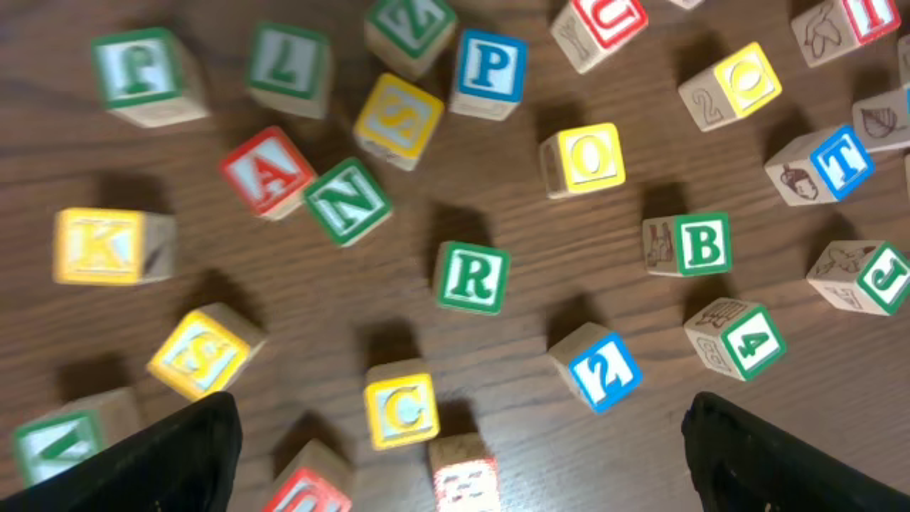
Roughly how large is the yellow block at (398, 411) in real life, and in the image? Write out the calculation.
Physical span ≈ 3.0 cm
Edges: (369, 417), (436, 405)
Span in pixels = √((436 − 369)² + (417 − 405)²) = 68 px
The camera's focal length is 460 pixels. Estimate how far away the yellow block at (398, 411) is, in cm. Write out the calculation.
Depth = focal length × physical span / span in pixels = 460 × 3.0 / 68 = 20.3 cm
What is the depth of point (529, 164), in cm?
24.6
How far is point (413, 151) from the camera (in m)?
0.21
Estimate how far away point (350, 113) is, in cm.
23.1
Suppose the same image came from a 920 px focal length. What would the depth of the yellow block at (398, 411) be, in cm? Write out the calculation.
Depth = focal length × physical span / span in pixels = 920 × 3.0 / 68 = 40.6 cm
